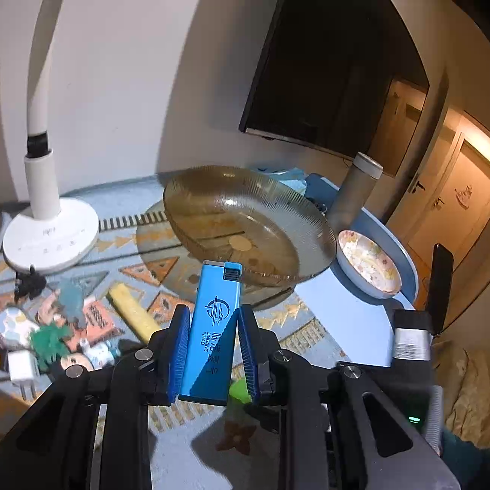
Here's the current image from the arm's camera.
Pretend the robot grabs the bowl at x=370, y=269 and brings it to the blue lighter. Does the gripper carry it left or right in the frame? left
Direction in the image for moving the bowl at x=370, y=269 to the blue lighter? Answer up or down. down
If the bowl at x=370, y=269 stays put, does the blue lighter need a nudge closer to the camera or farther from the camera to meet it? farther
